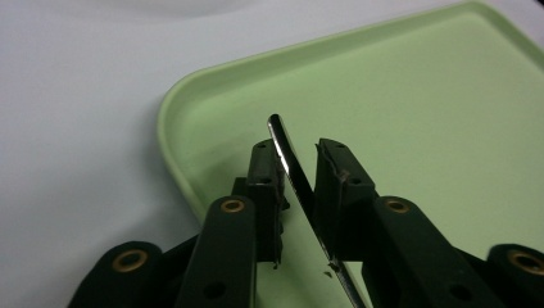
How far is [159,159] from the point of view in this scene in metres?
0.115

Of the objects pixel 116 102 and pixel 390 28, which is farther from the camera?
pixel 390 28

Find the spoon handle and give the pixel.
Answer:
(291, 167)

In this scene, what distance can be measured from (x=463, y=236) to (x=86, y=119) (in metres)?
0.187

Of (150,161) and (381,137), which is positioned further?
(381,137)

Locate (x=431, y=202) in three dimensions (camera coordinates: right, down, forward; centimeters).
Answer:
(8.5, 2.6, 14.8)

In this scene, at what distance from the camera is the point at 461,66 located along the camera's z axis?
0.774 feet

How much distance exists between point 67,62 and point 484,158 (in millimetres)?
243

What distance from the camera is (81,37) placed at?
130mm

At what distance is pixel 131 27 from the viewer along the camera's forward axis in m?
0.143

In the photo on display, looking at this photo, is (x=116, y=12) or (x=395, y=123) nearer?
(x=116, y=12)

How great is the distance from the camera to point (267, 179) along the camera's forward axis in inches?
3.02

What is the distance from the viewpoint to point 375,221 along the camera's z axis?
69 millimetres

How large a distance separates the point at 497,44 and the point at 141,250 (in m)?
0.371

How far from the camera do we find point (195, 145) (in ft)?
0.384

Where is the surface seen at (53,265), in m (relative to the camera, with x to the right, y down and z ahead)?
(-0.069, 0.035, 0.087)

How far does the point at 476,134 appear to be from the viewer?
0.637ft

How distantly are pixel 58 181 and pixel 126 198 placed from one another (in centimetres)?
2.4
